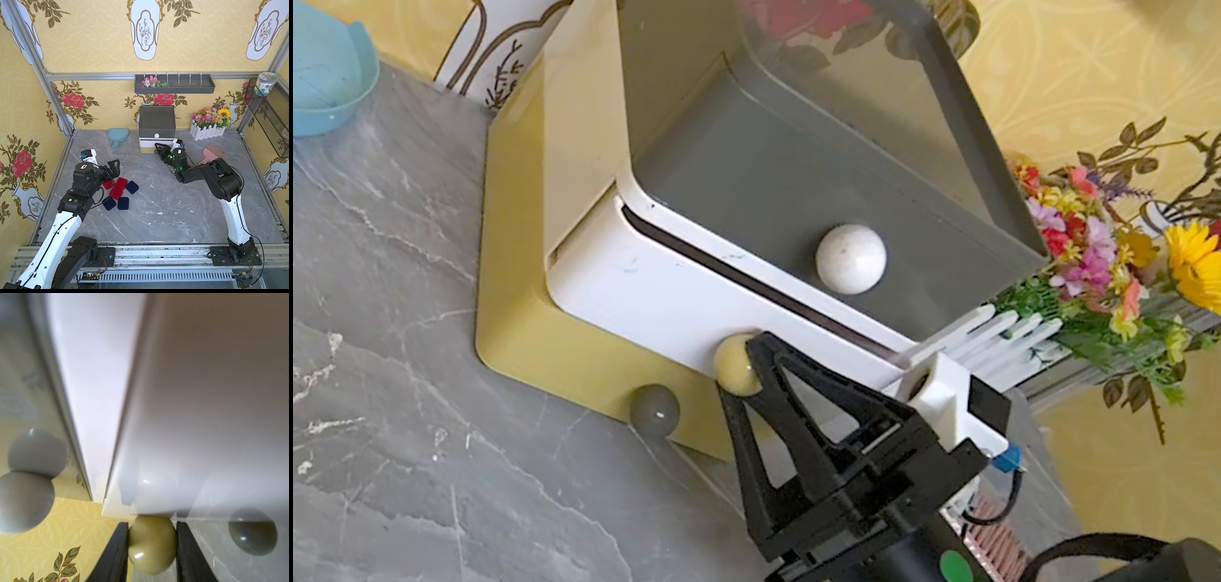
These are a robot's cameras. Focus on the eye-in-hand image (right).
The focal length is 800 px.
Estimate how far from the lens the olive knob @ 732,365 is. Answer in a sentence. The camera is separated from the olive knob @ 732,365 by 0.413m.
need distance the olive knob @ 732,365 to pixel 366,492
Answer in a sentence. The vector from the olive knob @ 732,365 to pixel 366,492 has a length of 0.188m.
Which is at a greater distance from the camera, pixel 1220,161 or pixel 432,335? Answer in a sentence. Of pixel 1220,161 and pixel 432,335, the more remote from the camera is pixel 1220,161.
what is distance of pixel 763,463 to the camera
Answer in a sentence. The distance between the lens and pixel 763,463 is 0.408m.
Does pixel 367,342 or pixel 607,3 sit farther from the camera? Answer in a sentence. In terms of distance to the camera, between pixel 367,342 and pixel 607,3 the larger belongs to pixel 607,3.
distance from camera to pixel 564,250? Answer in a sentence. The distance between the camera and pixel 564,250 comes out to 0.388m.
